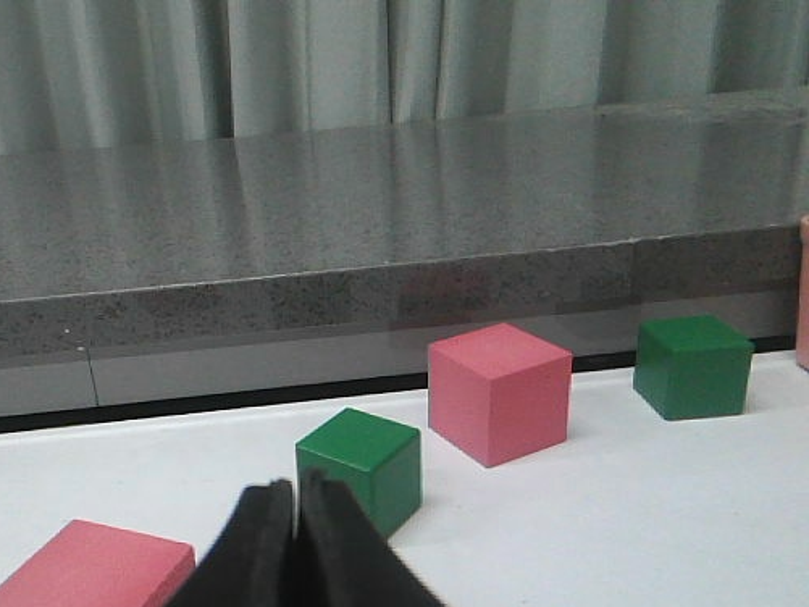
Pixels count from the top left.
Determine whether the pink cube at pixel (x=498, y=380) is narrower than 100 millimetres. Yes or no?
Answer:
yes
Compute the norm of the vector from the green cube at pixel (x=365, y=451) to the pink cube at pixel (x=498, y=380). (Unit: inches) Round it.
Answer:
4
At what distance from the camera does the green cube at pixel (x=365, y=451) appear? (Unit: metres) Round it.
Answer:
0.40
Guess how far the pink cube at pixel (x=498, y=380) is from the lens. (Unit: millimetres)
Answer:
448
